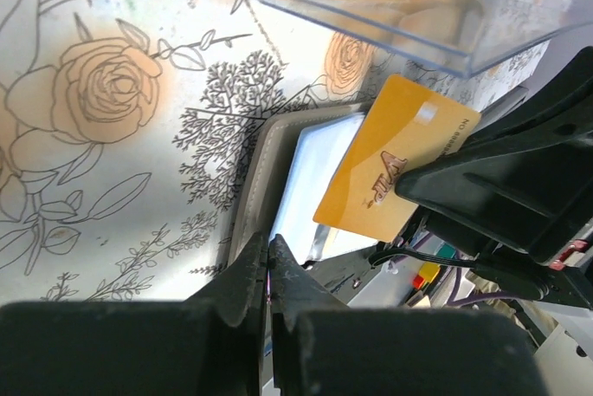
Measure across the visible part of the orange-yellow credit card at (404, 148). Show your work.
Physical size ≈ 8.4 cm
Edge pixels: (357, 233), (436, 93)
Size in pixels = √((436 − 357)² + (233 − 93)²) = 161 px
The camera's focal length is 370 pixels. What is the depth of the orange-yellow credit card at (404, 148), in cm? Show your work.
Distance = focal length × physical size / size in pixels = 370 × 8.4 / 161 = 19.3 cm
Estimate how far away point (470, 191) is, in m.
0.195
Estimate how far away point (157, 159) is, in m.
0.109
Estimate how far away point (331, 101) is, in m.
0.164
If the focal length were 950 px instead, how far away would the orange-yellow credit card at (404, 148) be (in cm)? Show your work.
Distance = focal length × physical size / size in pixels = 950 × 8.4 / 161 = 49.6 cm
